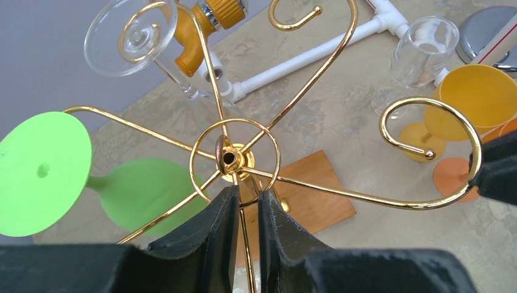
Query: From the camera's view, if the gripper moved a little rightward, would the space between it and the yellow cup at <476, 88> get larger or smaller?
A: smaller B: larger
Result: A
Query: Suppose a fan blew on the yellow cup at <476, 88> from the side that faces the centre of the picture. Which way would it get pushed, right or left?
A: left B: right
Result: B
